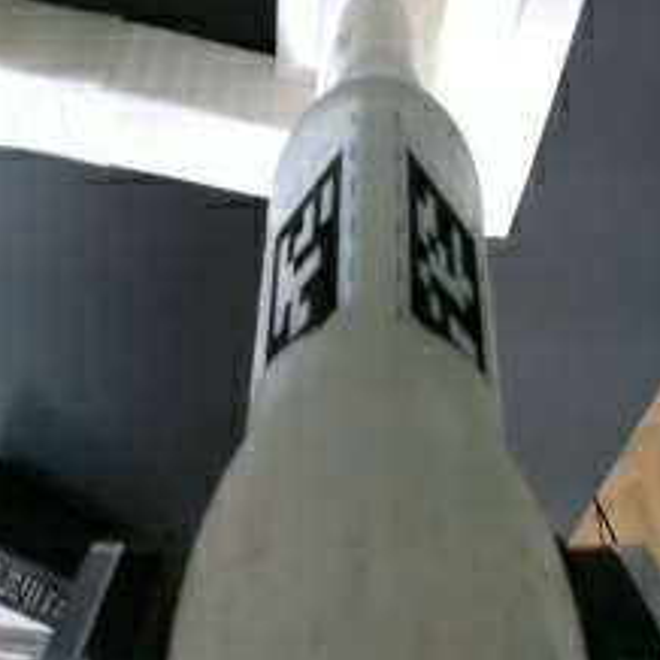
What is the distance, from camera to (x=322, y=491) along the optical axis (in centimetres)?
6.4

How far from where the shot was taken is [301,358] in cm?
7.6

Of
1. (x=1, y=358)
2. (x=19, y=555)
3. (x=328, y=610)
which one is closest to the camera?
(x=328, y=610)

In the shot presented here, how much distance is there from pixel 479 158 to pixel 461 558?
151mm

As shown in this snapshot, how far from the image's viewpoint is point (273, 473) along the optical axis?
68 mm

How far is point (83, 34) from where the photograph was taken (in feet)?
0.62

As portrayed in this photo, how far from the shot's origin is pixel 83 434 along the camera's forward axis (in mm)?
314

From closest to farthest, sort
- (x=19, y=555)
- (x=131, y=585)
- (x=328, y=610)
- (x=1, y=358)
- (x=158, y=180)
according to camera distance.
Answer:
(x=328, y=610) → (x=131, y=585) → (x=158, y=180) → (x=1, y=358) → (x=19, y=555)

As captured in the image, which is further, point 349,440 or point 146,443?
point 146,443

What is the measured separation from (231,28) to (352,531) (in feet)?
0.56

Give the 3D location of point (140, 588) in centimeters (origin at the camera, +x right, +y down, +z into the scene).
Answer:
(-3.3, 2.5, 8.4)

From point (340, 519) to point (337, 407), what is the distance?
0.034 feet

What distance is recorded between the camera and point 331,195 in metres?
0.09

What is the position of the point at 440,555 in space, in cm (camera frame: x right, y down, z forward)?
(1.4, 1.6, 6.1)

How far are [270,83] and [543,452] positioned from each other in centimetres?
24.5

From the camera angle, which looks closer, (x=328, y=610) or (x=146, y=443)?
(x=328, y=610)

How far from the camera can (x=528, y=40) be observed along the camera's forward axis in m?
0.17

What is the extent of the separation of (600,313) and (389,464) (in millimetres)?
261

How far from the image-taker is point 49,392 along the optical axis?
29.5 cm

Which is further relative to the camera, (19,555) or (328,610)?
(19,555)

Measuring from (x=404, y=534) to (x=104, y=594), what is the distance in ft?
0.18

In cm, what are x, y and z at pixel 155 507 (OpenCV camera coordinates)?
(-12.7, 7.3, 35.2)

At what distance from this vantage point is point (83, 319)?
270mm
